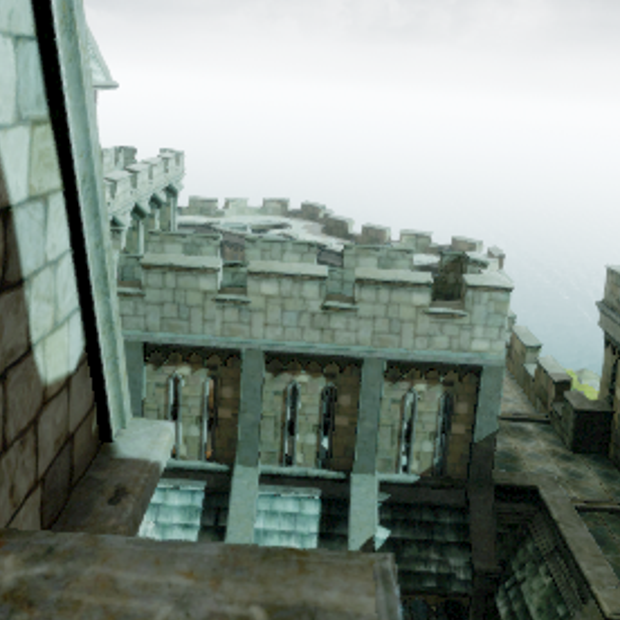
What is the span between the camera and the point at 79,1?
2934 millimetres

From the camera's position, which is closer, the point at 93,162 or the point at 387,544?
the point at 93,162

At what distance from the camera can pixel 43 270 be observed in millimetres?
3197

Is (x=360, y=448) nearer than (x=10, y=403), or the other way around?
(x=10, y=403)

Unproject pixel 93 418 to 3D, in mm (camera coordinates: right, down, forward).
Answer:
(-1244, 598, 4259)

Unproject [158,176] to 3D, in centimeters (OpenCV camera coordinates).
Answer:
(-749, -675, 3509)

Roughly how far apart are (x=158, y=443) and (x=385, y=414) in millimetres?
15895

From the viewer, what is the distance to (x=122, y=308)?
1906 cm

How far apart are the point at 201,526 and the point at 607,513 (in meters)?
11.2

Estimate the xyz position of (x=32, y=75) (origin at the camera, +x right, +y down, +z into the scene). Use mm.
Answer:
(-1123, -960, 2828)

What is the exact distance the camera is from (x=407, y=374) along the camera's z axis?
1974 centimetres

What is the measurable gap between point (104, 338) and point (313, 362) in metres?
15.7

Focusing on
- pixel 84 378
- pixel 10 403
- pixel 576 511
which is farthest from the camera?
pixel 576 511

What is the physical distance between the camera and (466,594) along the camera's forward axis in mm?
19971

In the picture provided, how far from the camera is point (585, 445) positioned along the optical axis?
23.8m

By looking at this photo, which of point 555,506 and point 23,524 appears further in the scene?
point 555,506

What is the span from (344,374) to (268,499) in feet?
13.5

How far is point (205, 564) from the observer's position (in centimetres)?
83

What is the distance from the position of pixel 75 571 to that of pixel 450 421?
19869mm

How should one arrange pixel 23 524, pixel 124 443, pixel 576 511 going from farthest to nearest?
pixel 576 511, pixel 124 443, pixel 23 524

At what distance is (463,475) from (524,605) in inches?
136

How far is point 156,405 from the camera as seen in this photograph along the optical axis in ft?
66.0

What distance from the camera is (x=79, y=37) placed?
2.99 m
